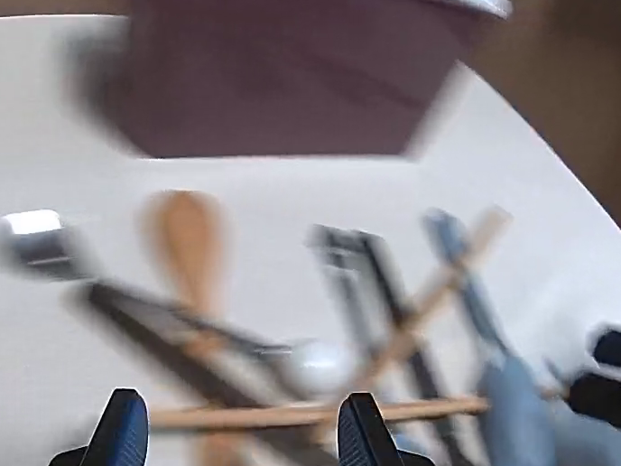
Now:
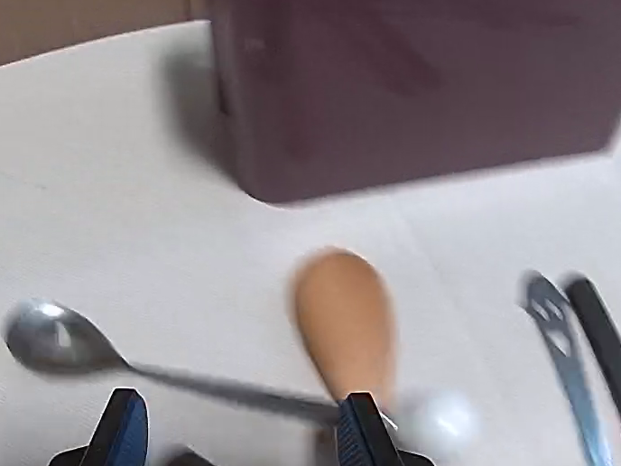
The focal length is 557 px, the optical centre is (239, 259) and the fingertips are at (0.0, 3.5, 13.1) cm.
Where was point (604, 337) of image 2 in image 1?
[389, 275]
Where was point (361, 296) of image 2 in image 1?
[202, 227]
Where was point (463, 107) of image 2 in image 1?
[295, 105]
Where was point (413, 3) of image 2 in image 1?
[283, 31]
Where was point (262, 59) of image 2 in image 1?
[167, 54]
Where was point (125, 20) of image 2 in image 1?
[47, 4]
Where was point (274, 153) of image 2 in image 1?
[160, 122]
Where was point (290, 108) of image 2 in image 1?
[173, 85]
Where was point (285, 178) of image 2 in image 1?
[164, 140]
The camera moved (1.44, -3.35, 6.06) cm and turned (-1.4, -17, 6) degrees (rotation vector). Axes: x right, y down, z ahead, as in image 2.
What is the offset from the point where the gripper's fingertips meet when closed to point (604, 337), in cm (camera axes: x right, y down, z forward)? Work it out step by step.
Match in image 1: (389, 275)
Lens distortion: too large to triangulate
Depth: about 15.2 cm
Right of the camera: about 11.9 cm
Down from the camera: about 2.5 cm
From the fingertips = (right, down, depth) - fingertips = (11.9, 2.5, 15.2) - (0.0, 3.5, 13.1) = (11.9, -1.0, 2.1) cm
Is that point where the fingertips would close? no
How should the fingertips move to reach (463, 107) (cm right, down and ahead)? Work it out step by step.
Match in image 1: (295, 105)
Lens distortion: too large to triangulate
Depth: about 17.5 cm
Right of the camera: about 7.7 cm
Down from the camera: about -5.2 cm
From the fingertips = (right, down, depth) - fingertips = (7.7, -5.2, 17.5) - (0.0, 3.5, 13.1) = (7.7, -8.7, 4.4) cm
Is that point where the fingertips would close? no
